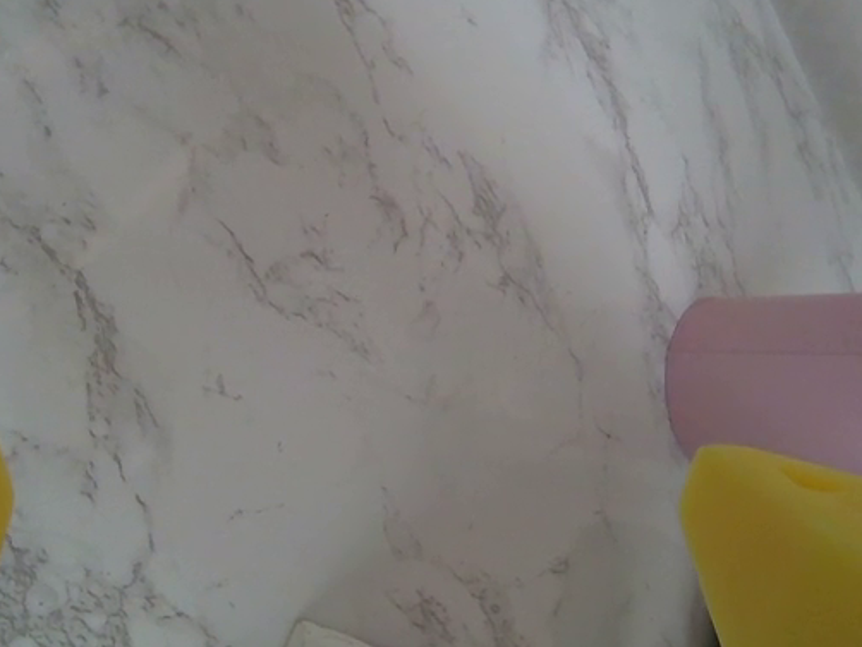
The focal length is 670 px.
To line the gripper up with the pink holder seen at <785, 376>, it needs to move 22 cm right.
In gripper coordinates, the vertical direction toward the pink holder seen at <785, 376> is down.
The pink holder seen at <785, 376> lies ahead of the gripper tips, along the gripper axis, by 20 cm.
